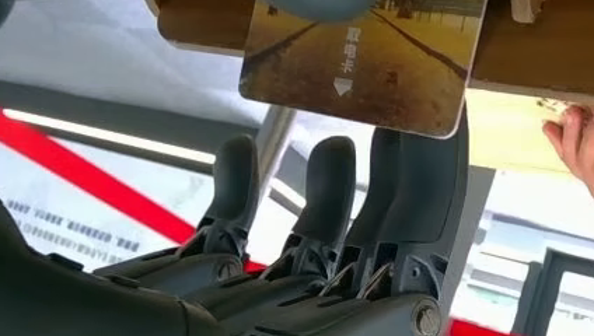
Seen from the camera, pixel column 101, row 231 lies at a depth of 356.0 cm.
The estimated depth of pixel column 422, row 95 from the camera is 12.6 cm.
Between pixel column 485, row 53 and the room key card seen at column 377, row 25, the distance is 2.4 cm.
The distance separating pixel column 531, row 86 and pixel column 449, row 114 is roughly 1.8 cm.
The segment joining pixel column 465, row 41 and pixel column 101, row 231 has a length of 363.7 cm.
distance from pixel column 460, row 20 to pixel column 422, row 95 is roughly 1.7 cm
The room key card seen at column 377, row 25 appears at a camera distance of 13.1 cm.
